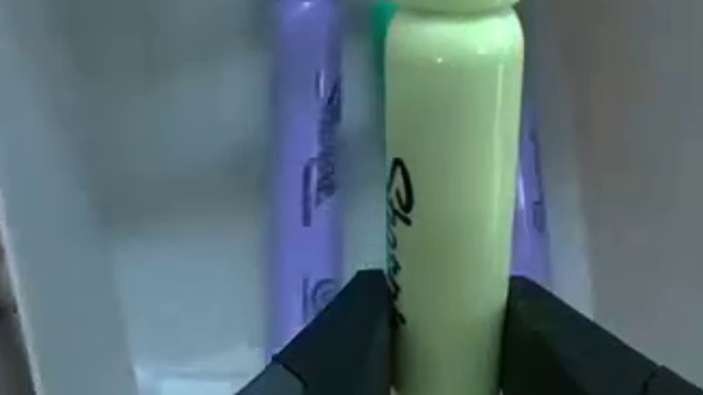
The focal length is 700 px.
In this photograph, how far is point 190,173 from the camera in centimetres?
17.1

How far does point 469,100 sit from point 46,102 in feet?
0.316

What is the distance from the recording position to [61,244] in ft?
0.458

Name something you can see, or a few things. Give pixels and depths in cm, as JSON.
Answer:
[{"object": "lime marker", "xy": [451, 78], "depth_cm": 7.9}]

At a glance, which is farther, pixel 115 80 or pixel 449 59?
pixel 115 80

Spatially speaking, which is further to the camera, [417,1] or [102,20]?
[102,20]

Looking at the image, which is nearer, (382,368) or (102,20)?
(382,368)

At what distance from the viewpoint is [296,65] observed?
0.160m

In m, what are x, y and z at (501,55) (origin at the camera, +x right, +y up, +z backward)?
(0.017, 0.016, -0.080)

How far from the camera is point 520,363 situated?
91 millimetres

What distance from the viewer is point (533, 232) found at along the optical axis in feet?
0.559

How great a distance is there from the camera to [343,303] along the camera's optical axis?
0.092 meters

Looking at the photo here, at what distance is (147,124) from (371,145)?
0.054 meters

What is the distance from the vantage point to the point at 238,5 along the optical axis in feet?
0.554

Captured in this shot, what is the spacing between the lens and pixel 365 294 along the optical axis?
0.096m

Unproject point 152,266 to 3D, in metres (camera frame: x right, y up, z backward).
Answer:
(-0.048, -0.017, -0.171)

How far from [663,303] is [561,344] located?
0.317 ft
